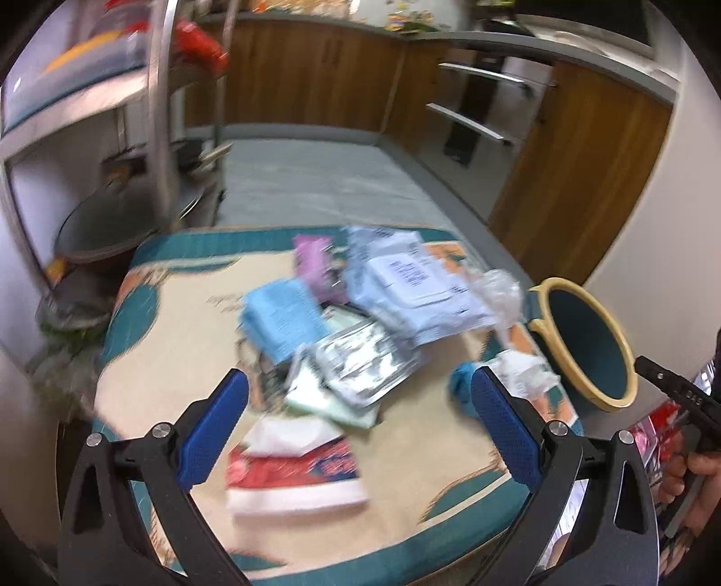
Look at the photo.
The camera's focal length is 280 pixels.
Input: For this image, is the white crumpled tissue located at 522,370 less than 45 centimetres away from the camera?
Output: yes
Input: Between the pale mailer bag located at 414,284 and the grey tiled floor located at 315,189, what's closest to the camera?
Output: Should be the pale mailer bag.
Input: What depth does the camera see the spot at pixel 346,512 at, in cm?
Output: 15.7 centimetres, roughly.
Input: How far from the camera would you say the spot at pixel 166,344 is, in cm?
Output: Roughly 22.1 centimetres.
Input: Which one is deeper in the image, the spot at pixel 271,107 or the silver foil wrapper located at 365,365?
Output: Farther: the spot at pixel 271,107
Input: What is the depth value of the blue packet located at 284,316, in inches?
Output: I'd say 9.4 inches.
